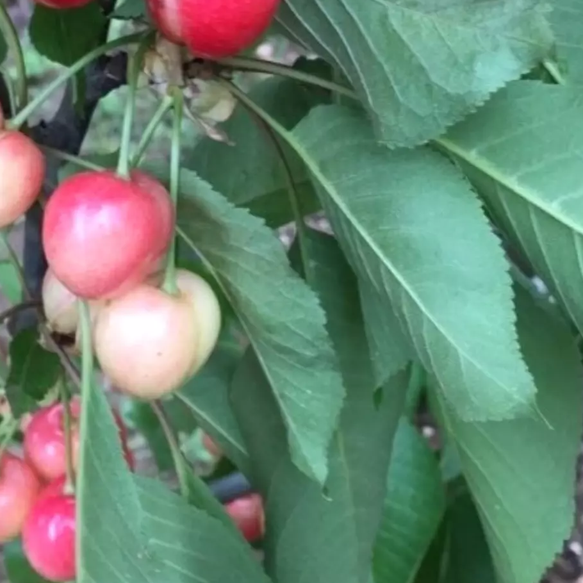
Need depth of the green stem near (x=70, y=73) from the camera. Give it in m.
0.254
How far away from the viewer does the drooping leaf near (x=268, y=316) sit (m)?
0.259
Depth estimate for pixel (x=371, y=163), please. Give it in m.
0.259
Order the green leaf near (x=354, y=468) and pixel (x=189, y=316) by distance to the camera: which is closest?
pixel (x=189, y=316)
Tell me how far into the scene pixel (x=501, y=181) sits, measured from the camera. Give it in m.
0.257
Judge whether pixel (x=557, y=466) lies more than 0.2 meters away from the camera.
Yep
